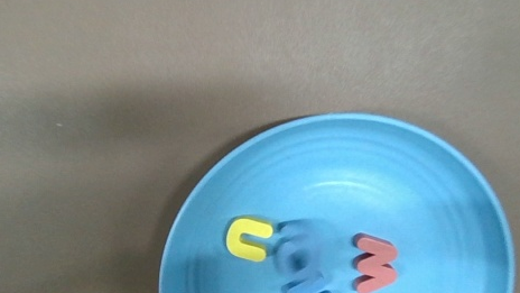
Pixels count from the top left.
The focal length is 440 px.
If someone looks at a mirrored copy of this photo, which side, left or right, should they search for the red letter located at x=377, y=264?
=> left
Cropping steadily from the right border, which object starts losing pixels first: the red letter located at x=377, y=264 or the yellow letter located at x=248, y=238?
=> the red letter
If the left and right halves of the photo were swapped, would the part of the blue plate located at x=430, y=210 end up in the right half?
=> no
